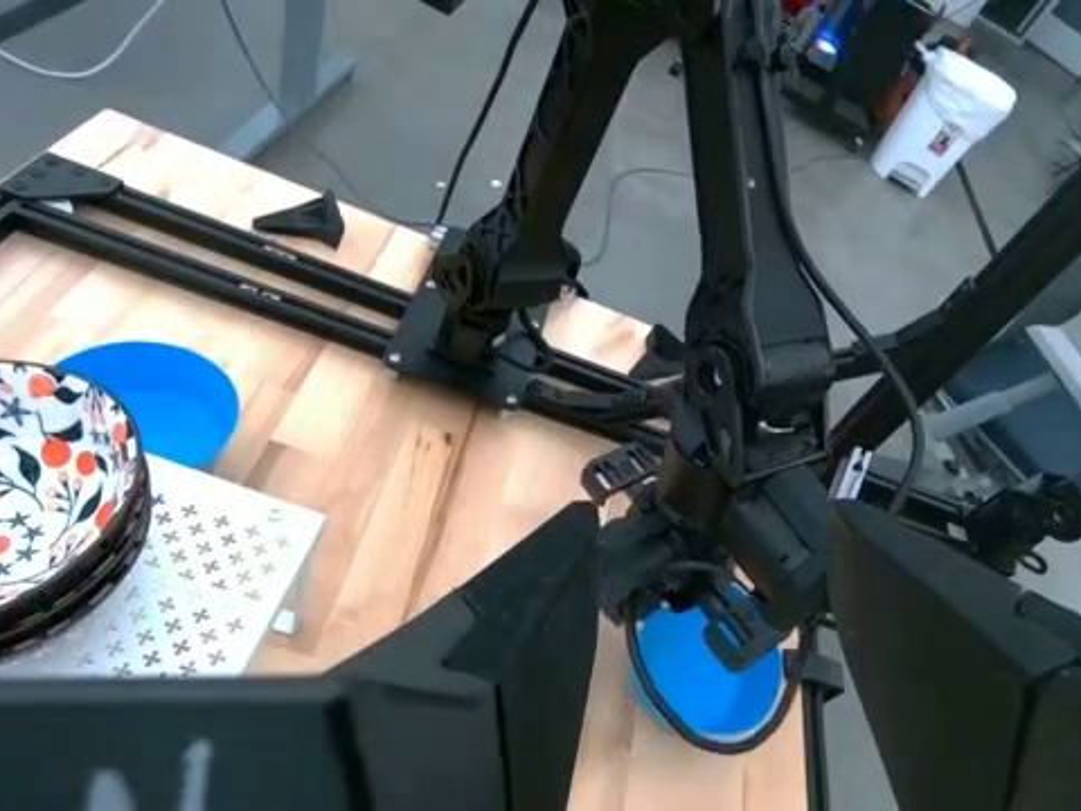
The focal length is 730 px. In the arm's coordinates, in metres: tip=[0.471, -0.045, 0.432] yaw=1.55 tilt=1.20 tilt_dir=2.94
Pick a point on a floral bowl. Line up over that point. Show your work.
Floral bowl: pixel (32, 442)
Going straight down, the gripper lands: below the image
Gap right in the image ~ -0.197 m
Gap up in the image ~ 0.149 m
Image right, in the arm's axes = (cos(yaw), sin(yaw)) = (cos(1.55), sin(1.55)) = (0.021, 1.000)
Image up, in the arm's axes = (-sin(yaw), cos(yaw)) = (-1.000, 0.021)
Move = gap right * image right + gap up * image up = -0.197 * (0.021, 1.000) + 0.149 * (-1.000, 0.021) = (-0.153, -0.194) m
Goal = tip + move = (0.471, -0.045) + (-0.153, -0.194) = (0.318, -0.239) m
Length of the move = sqrt((-0.153)**2 + (-0.194)**2) = 0.247 m
Lined up before the move (within 0.02 m)? 0.247 >= 0.02, so no
